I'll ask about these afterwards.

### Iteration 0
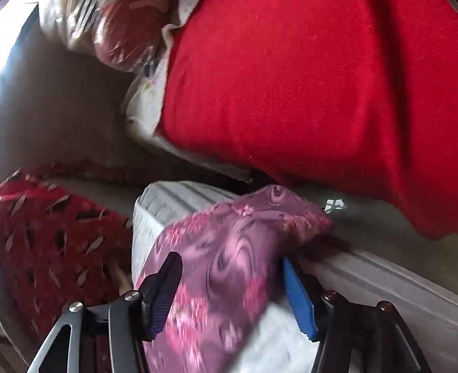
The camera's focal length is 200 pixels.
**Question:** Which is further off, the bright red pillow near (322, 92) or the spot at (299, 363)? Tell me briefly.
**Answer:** The more distant is the bright red pillow near (322, 92).

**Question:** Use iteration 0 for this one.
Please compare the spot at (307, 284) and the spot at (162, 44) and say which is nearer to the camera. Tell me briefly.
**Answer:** the spot at (307, 284)

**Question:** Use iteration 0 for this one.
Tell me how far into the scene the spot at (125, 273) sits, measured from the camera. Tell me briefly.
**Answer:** It's about 283 millimetres away.


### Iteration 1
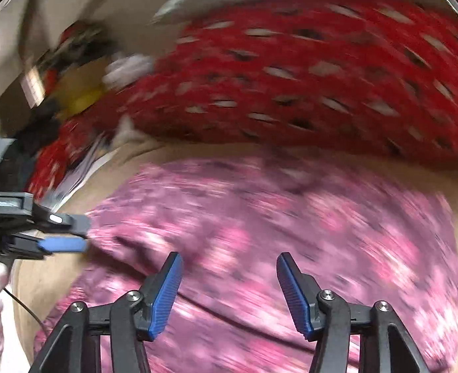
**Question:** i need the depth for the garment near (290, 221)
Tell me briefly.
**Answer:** It's about 195 millimetres away.

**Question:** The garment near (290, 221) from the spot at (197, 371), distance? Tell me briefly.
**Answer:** About 159 millimetres.

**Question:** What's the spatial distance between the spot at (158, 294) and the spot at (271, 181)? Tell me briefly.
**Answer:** Roughly 205 millimetres in a straight line.

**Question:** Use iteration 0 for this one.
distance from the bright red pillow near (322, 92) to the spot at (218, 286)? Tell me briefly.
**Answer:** My estimate is 139 millimetres.

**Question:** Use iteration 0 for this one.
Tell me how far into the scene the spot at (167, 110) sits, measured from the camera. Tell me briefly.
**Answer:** It's about 282 millimetres away.

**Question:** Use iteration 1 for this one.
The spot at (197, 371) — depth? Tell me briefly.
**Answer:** 100 millimetres.

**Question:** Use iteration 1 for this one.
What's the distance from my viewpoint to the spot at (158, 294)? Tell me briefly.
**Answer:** The camera is 75 millimetres from the spot at (158, 294).

